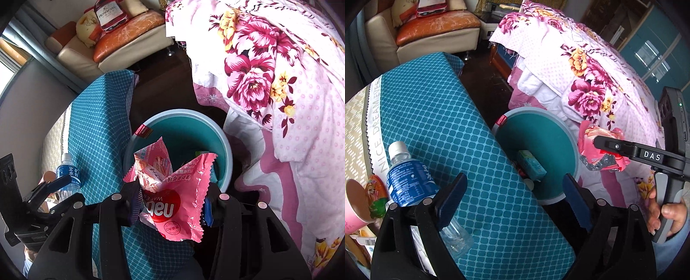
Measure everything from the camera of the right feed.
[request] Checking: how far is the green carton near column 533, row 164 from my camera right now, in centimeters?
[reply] 44.1 centimeters
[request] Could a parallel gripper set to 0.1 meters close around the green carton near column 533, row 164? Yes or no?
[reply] Yes
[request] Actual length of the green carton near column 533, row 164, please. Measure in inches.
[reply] 5.2 inches
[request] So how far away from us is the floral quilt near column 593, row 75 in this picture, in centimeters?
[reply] 30.6 centimeters
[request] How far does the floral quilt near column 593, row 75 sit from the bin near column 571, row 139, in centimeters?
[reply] 20.5 centimeters
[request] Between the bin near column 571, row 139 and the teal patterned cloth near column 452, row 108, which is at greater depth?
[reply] The bin
